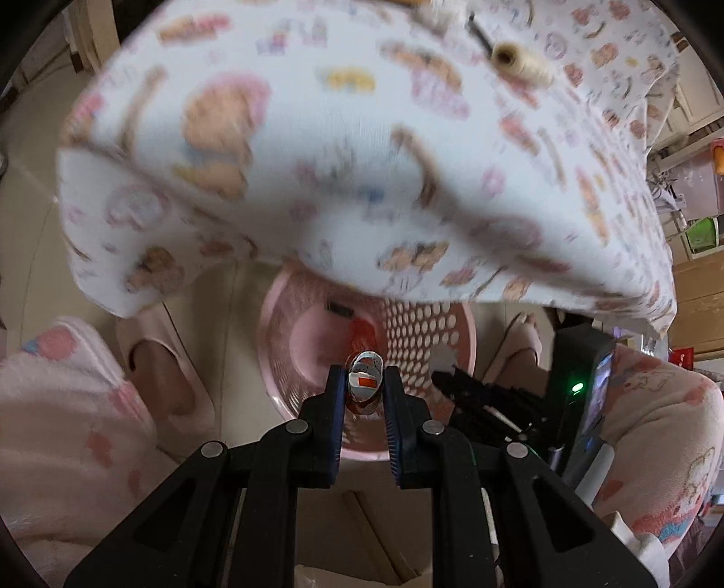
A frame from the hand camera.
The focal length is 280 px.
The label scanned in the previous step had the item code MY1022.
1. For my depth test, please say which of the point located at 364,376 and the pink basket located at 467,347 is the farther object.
the pink basket
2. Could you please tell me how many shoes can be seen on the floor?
Two shoes.
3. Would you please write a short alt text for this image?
Black gripper with a small shiny object over a pink basket, beneath a draped patterned cloth.
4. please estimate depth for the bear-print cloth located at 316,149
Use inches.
roughly 2.6 in
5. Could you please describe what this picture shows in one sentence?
A black gripper holds a small shiny item above a pink plastic basket on a tiled floor, with a white patterned cloth draped overhead and a person in patterned clothing close by.
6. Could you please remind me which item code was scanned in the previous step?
MY1022
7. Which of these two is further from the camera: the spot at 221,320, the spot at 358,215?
the spot at 221,320
